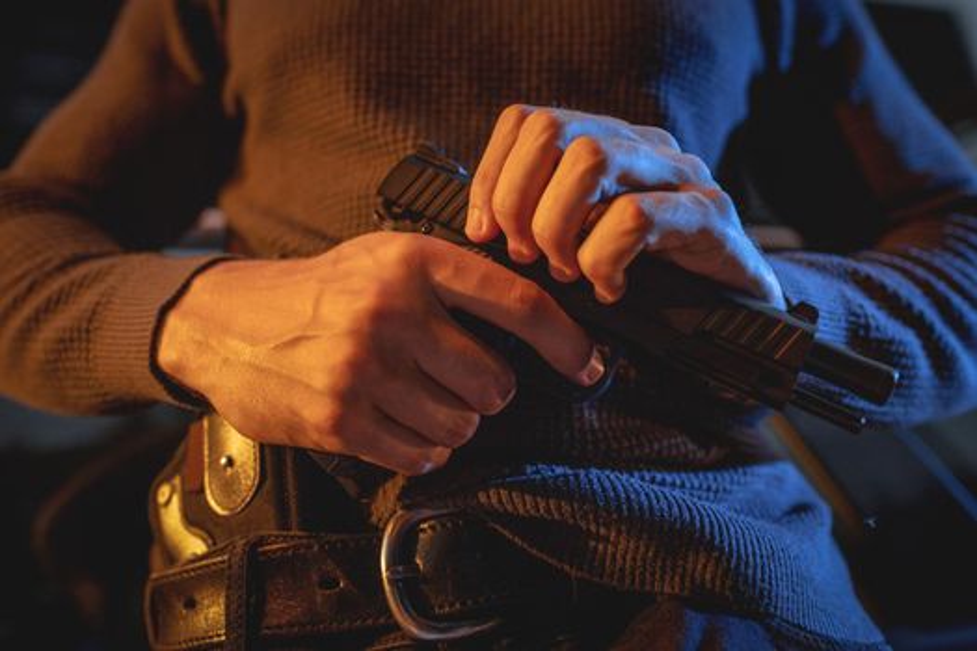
- What's the camera-distance offset of point (931,285) beyond the gun barrel at pixel (851,372)? Answer in cm.
- ~15 centimeters
- In this picture, how far from the camera is the belt buckle? Answer in cm.
- ~33 centimeters
- What is the distance between the gun barrel at pixel (851,372) and point (931,285), measured point to point? Answer in cm.
- ~19 centimeters
- What's the straight distance from point (201,534) over to the black metal gun at pixel (652,313)? Answer in cm.
- ~23 centimeters
